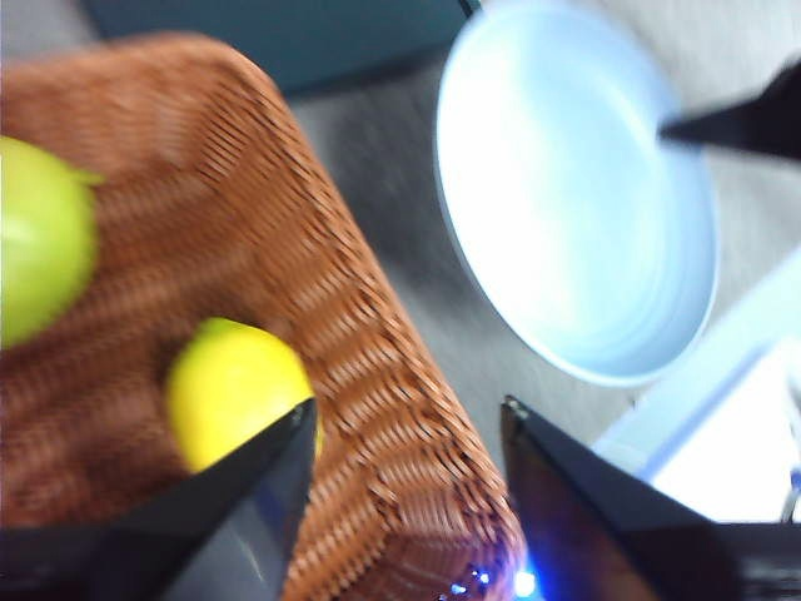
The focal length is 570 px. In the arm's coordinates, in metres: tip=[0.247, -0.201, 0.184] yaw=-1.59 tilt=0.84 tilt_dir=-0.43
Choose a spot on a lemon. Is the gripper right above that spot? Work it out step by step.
Lemon: at (234, 381)
Spot straight below the gripper: (273, 477)
Offset right in the picture ≈ -0.029 m
Offset up in the picture ≈ 0.030 m
Picture right, in the arm's axes = (cos(yaw), sin(yaw)) = (cos(-1.59), sin(-1.59)) = (-0.019, -1.000)
Picture up, in the arm's axes = (-sin(yaw), cos(yaw)) = (1.000, -0.019)
Move = offset right × picture right + offset up × picture up = -0.029 × (-0.019, -1.000) + 0.030 × (1.000, -0.019) = (0.031, 0.028) m
Goal = tip + move = (0.247, -0.201) + (0.031, 0.028) = (0.278, -0.173) m
Length of the move = √(0.031² + 0.028²) = 0.042 m
Lined up (within 0.02 m)? 0.042 ≥ 0.02, so no
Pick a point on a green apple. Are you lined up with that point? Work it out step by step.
Green apple: at (48, 231)
Spot straight below the gripper: (273, 477)
Offset right in the picture ≈ -0.098 m
Offset up in the picture ≈ 0.075 m
Picture right, in the arm's axes = (cos(yaw), sin(yaw)) = (cos(-1.59), sin(-1.59)) = (-0.019, -1.000)
Picture up, in the arm's axes = (-sin(yaw), cos(yaw)) = (1.000, -0.019)
Move = offset right × picture right + offset up × picture up = -0.098 × (-0.019, -1.000) + 0.075 × (1.000, -0.019) = (0.077, 0.097) m
Goal = tip + move = (0.247, -0.201) + (0.077, 0.097) = (0.324, -0.104) m
Length of the move = √(0.077² + 0.097²) = 0.124 m
Lined up (within 0.02 m)? 0.124 ≥ 0.02, so no
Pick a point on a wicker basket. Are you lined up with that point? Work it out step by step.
Wicker basket: at (223, 219)
Spot straight below the gripper: (273, 477)
Offset right in the picture ≈ -0.038 m
Offset up in the picture ≈ 0.124 m
Picture right, in the arm's axes = (cos(yaw), sin(yaw)) = (cos(-1.59), sin(-1.59)) = (-0.019, -1.000)
Picture up, in the arm's axes = (-sin(yaw), cos(yaw)) = (1.000, -0.019)
Move = offset right × picture right + offset up × picture up = -0.038 × (-0.019, -1.000) + 0.124 × (1.000, -0.019) = (0.125, 0.036) m
Goal = tip + move = (0.247, -0.201) + (0.125, 0.036) = (0.372, -0.165) m
Length of the move = √(0.125² + 0.036²) = 0.130 m
Lined up (within 0.02 m)? 0.130 ≥ 0.02, so no
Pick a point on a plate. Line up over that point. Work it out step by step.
Plate: at (582, 218)
Spot straight below the gripper: (273, 477)
Offset right in the picture ≈ 0.183 m
Offset up in the picture ≈ 0.168 m
Picture right, in the arm's axes = (cos(yaw), sin(yaw)) = (cos(-1.59), sin(-1.59)) = (-0.019, -1.000)
Picture up, in the arm's axes = (-sin(yaw), cos(yaw)) = (1.000, -0.019)
Move = offset right × picture right + offset up × picture up = 0.183 × (-0.019, -1.000) + 0.168 × (1.000, -0.019) = (0.165, -0.186) m
Goal = tip + move = (0.247, -0.201) + (0.165, -0.186) = (0.412, -0.387) m
Length of the move = √(0.165² + (-0.186)²) = 0.249 m
Lined up before the move (within 0.02 m)? 0.249 ≥ 0.02, so no
